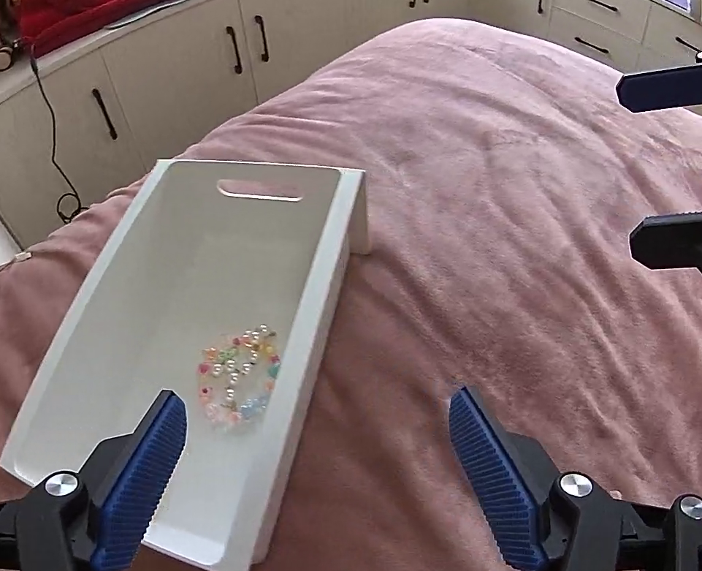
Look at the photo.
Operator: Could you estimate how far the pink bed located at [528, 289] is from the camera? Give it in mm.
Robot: 379 millimeters
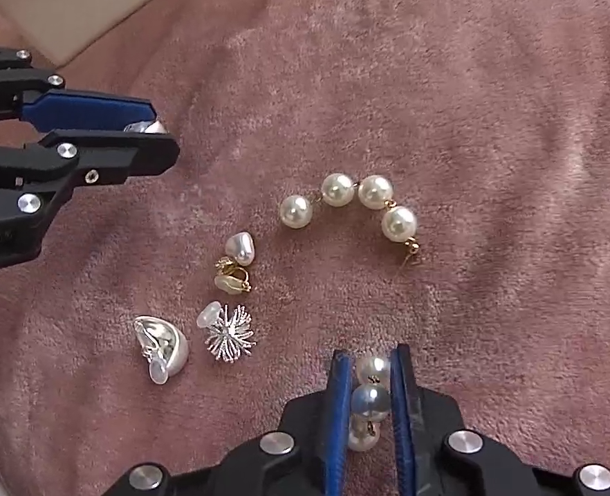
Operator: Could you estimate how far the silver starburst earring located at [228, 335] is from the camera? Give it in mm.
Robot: 145 millimeters
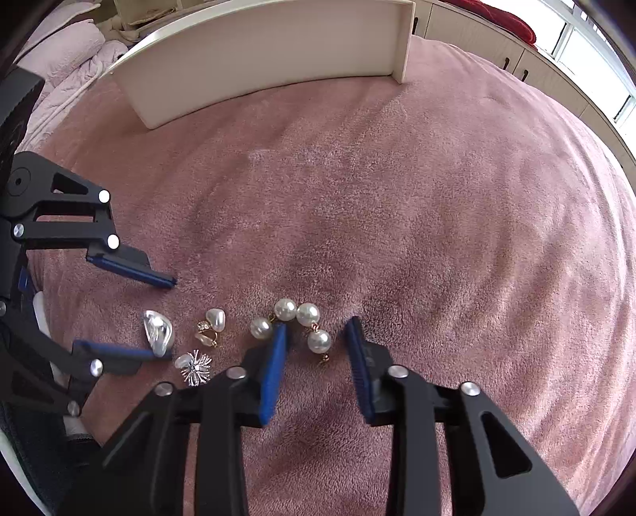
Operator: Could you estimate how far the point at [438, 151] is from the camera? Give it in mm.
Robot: 152 millimeters
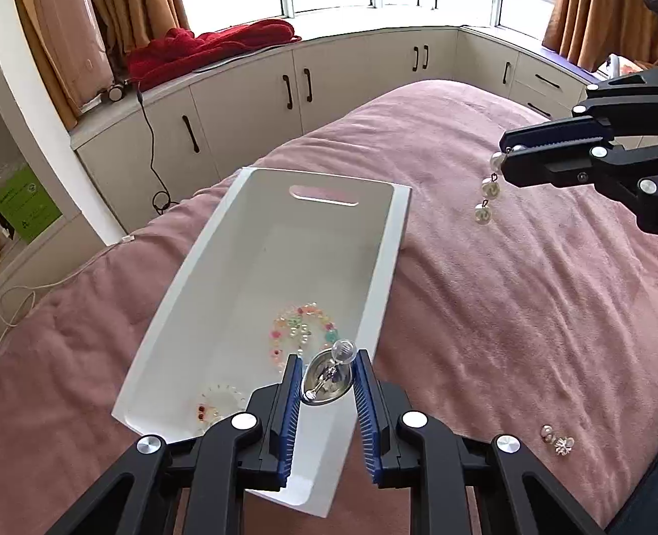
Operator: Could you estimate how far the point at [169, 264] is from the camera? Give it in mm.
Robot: 380 millimeters
